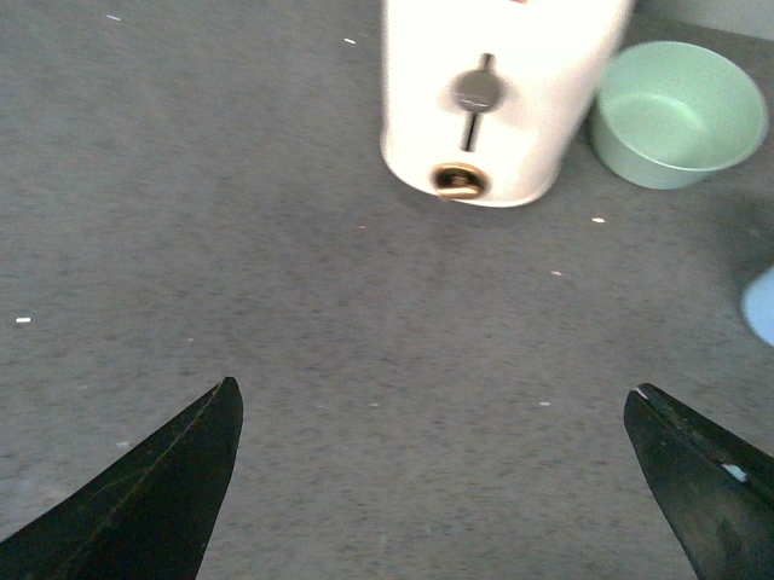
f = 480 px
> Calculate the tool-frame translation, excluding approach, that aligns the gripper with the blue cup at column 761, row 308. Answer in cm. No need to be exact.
right 24 centimetres, down 10 centimetres
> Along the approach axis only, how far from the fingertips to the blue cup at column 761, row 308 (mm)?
197 millimetres
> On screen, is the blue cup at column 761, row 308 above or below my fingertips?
above
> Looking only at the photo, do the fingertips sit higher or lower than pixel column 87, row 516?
higher
